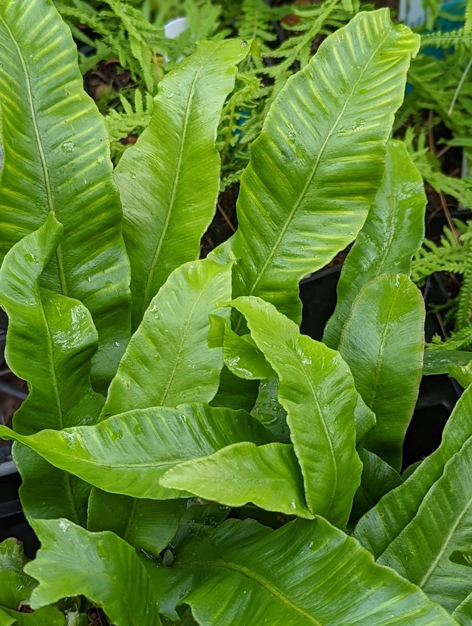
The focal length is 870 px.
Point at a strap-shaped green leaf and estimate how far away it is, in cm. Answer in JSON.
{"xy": [318, 159], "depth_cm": 47.2}
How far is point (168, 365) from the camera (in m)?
0.45
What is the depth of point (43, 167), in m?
0.47
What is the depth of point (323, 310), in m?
0.60
